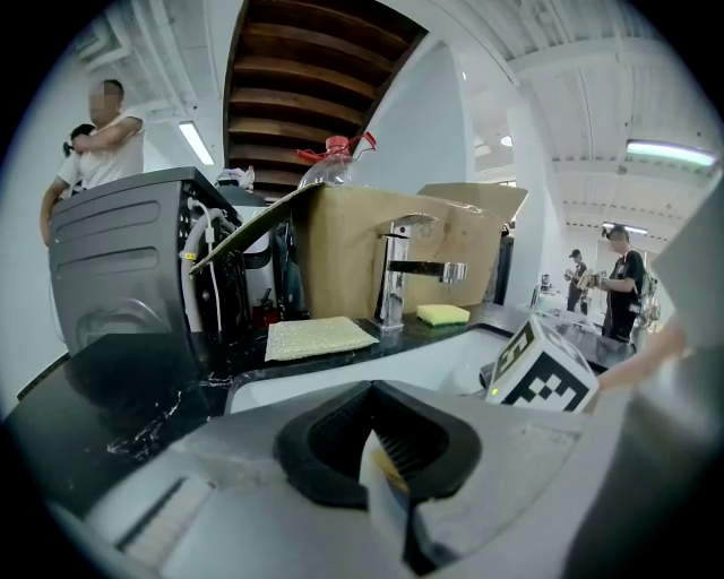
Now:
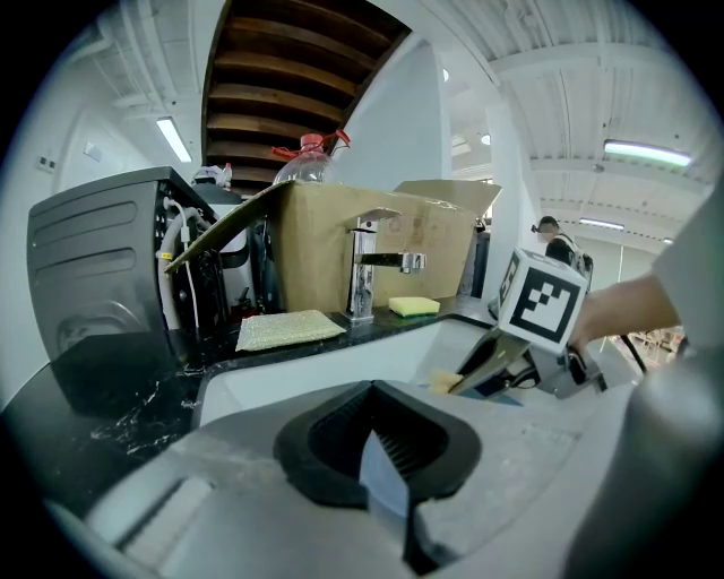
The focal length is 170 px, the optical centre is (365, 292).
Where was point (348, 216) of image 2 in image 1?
[380, 221]
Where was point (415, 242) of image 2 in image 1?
[445, 248]
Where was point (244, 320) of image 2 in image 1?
[272, 326]
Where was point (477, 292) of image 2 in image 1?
[500, 298]
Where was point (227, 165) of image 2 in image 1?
[250, 168]
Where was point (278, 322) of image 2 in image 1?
[308, 330]
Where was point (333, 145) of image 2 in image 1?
[359, 147]
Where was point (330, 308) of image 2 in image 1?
[358, 314]
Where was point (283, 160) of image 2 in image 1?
[306, 163]
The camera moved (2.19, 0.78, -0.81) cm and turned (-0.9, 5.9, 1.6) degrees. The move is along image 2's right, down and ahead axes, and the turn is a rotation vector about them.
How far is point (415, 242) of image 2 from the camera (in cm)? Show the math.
Same point in image 1: (445, 248)
Lens distortion: small
Corrected for the turn = (445, 248) rotated by (0.9, -5.9, -1.6) degrees = (424, 245)
Disparity in x = 424 - 415 = 9 px, too small to triangulate
Depth ≈ 37.5 cm
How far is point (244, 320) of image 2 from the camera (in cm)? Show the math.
Same point in image 1: (272, 326)
Lens distortion: too large to triangulate
Depth ≈ 21.0 cm
